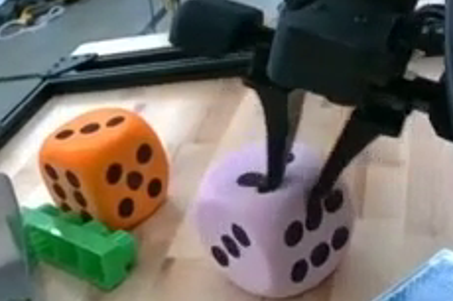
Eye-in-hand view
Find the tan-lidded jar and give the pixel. I can't see the tan-lidded jar here.
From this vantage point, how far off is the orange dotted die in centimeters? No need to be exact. 50 cm
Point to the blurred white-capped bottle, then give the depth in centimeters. No blurred white-capped bottle in view, so I can't say.
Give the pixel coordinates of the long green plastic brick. [79, 246]
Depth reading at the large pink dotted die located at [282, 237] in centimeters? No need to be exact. 39 cm
